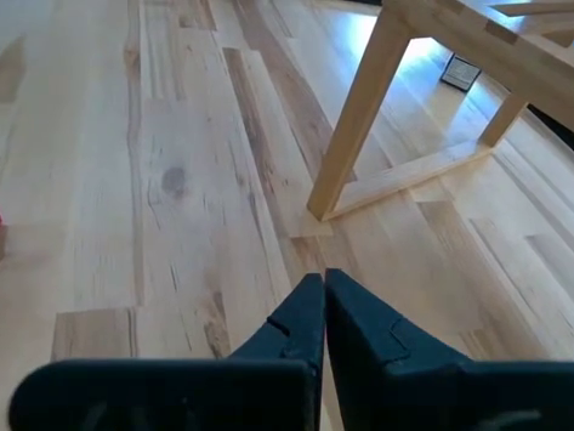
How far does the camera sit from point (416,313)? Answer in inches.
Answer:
It's 10.3 in away.
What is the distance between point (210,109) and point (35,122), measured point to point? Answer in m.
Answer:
Best guess: 0.140 m.
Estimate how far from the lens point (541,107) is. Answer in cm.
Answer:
Roughly 15.3 cm from the viewpoint.
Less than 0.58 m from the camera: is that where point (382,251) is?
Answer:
yes
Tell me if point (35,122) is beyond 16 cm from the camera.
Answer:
yes
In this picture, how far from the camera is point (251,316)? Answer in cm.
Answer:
About 23.3 cm.
